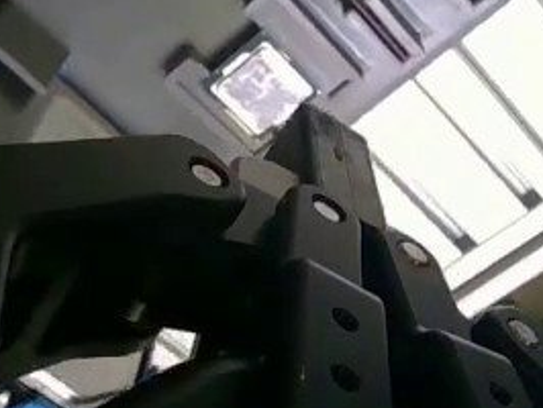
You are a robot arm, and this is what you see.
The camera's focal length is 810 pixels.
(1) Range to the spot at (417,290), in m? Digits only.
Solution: 0.113
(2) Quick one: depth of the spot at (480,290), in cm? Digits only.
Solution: 41.8
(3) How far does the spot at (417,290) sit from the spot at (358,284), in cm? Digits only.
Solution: 1.3
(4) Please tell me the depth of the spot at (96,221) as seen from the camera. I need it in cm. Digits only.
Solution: 9.7
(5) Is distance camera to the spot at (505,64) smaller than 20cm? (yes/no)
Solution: no
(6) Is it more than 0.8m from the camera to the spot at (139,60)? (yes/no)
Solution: no
